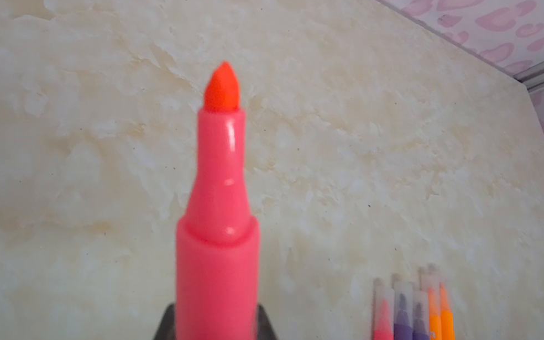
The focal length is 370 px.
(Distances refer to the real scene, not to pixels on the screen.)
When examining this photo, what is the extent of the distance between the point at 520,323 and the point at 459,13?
17.24 inches

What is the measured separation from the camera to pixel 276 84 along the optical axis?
0.384 metres

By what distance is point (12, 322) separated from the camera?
0.200 meters

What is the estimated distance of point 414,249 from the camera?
0.437 meters

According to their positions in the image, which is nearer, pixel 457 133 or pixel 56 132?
pixel 56 132

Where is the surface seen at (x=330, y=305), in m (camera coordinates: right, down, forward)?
(0.045, 0.104, 0.346)

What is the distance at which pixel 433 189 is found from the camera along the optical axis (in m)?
0.493

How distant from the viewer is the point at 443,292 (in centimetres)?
43.2

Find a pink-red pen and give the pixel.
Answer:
(216,241)

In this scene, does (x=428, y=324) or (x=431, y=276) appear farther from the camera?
(x=431, y=276)

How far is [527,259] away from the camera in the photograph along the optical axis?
0.571 meters

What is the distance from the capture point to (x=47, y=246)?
0.220 metres

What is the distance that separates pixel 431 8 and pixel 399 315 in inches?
18.89

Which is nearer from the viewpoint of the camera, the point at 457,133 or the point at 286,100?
the point at 286,100

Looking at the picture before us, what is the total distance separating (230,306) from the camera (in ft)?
0.211

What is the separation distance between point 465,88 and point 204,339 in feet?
2.204

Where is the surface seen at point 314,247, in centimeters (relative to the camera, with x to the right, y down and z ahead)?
(3.3, 6.1, 35.3)

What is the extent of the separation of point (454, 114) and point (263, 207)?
0.389 metres
